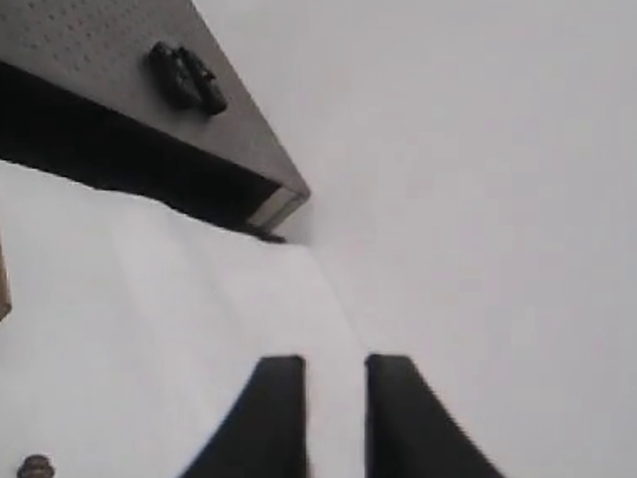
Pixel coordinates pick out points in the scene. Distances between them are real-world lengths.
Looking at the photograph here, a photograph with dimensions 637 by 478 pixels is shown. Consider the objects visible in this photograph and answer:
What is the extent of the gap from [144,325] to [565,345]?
45.5 cm

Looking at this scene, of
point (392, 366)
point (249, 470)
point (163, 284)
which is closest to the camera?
point (249, 470)

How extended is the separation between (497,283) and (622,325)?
0.468 ft

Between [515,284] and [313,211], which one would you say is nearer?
[515,284]

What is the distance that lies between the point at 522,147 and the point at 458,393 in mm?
289

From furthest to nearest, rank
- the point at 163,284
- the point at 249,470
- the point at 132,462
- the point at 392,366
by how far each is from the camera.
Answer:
the point at 163,284 → the point at 132,462 → the point at 392,366 → the point at 249,470

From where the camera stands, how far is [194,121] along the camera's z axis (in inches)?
36.22

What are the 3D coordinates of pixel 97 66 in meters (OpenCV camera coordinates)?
(-0.215, -0.169, 0.798)

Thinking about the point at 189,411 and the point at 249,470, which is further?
the point at 189,411

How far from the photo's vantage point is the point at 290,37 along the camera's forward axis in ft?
3.880

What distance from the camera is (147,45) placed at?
96.5 centimetres

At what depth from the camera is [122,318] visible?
637 millimetres

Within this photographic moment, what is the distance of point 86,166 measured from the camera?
0.794 metres

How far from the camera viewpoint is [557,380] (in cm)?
87.3

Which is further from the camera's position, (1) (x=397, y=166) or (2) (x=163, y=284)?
(1) (x=397, y=166)

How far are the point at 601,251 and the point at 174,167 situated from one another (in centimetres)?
46.2

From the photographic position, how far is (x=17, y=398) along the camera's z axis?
0.499 meters

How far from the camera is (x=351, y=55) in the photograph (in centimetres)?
111.4

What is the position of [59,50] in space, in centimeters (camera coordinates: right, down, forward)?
(-23.7, -17.2, 75.0)

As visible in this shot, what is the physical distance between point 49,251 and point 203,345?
0.517ft

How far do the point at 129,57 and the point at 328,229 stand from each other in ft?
1.134

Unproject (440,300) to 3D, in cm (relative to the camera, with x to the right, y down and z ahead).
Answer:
(14.3, 7.1, 96.8)

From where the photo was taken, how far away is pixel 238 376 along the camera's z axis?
2.361 feet
